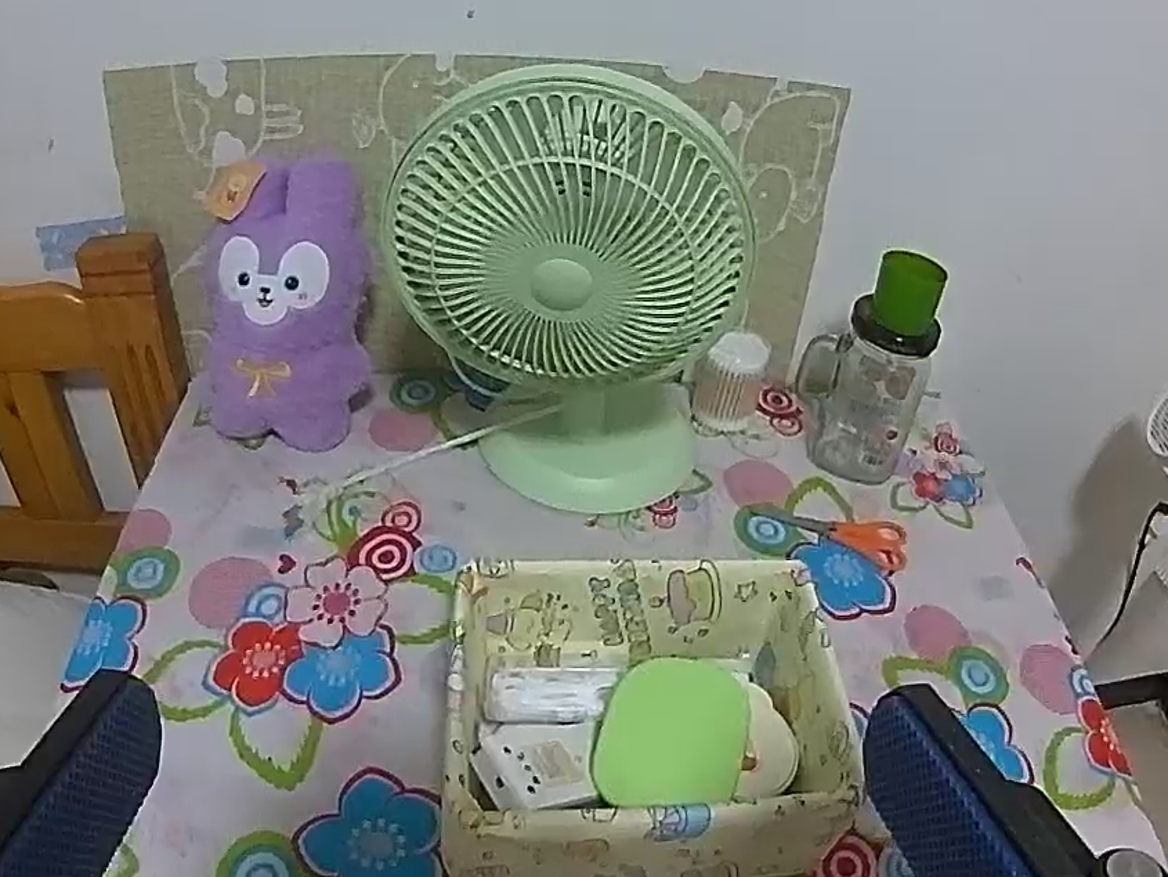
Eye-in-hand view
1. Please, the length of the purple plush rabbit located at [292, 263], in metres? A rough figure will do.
approx. 0.22 metres
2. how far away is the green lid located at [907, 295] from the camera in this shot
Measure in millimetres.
approx. 562 millimetres
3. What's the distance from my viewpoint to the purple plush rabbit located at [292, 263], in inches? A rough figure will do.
approx. 24 inches
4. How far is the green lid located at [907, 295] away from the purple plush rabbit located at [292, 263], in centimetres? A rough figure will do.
approx. 45 centimetres
